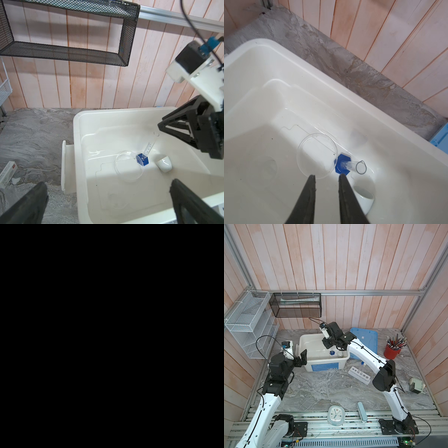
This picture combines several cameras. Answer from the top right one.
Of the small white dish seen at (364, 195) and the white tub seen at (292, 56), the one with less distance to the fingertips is the white tub.
